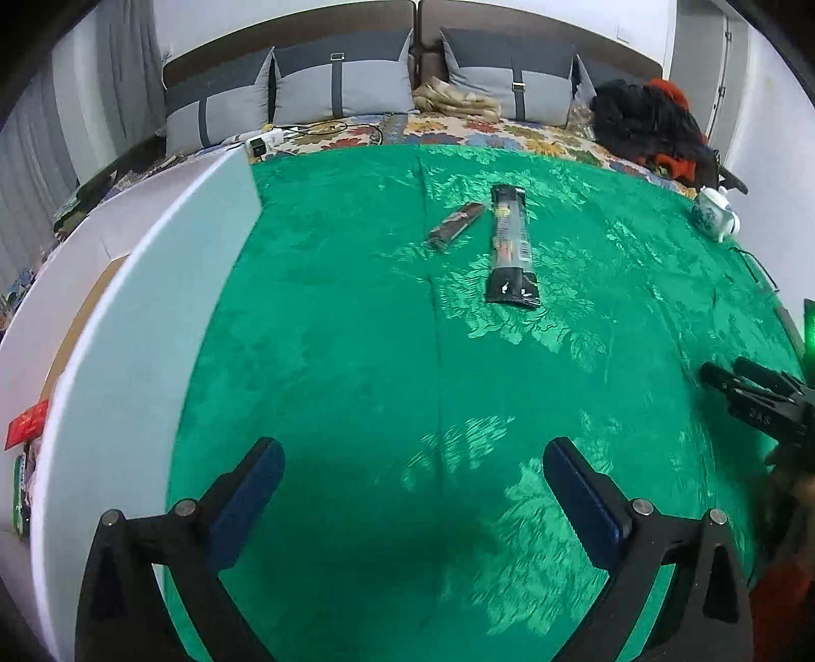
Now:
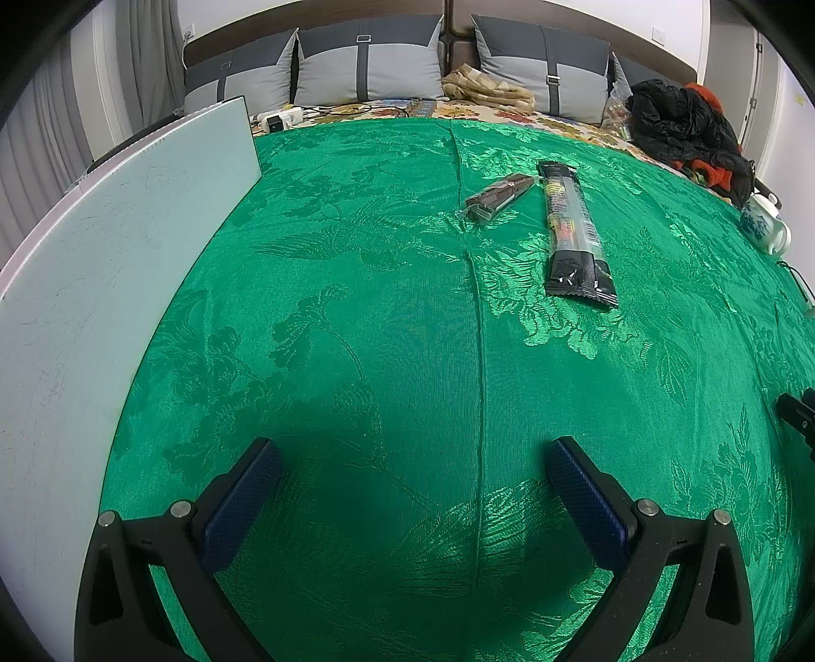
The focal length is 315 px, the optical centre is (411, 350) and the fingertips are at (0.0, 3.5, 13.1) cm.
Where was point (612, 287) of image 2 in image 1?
[536, 292]
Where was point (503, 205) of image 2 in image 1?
[457, 234]
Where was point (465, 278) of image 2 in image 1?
[427, 295]
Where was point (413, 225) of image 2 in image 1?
[390, 255]
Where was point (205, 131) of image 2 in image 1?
[218, 181]
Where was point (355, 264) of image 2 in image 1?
[346, 288]
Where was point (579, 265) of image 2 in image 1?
[511, 278]
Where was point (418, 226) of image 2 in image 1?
[394, 256]
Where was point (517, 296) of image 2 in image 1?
[464, 305]
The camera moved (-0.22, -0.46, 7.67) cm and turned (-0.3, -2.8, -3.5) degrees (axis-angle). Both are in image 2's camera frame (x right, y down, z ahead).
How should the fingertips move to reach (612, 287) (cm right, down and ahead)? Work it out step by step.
Match in image 1: (536, 292)
Lens distortion: too large to triangulate
Depth by eye ≈ 15.3 cm
Right of the camera ≈ 11.6 cm
Down from the camera ≈ -3.6 cm
From the fingertips = (right, down, depth) - fingertips = (11.6, -3.6, 15.3) - (0.0, 3.5, 13.1) = (11.6, -7.1, 2.2) cm
Between the fingers? no
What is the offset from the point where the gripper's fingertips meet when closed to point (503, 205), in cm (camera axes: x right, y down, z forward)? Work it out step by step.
Match in image 1: (457, 234)
Lens distortion: too large to triangulate
Depth by eye ≈ 20.4 cm
Right of the camera ≈ 6.7 cm
Down from the camera ≈ -10.5 cm
From the fingertips = (right, down, depth) - fingertips = (6.7, -10.5, 20.4) - (0.0, 3.5, 13.1) = (6.7, -14.0, 7.3) cm
Between the fingers? no
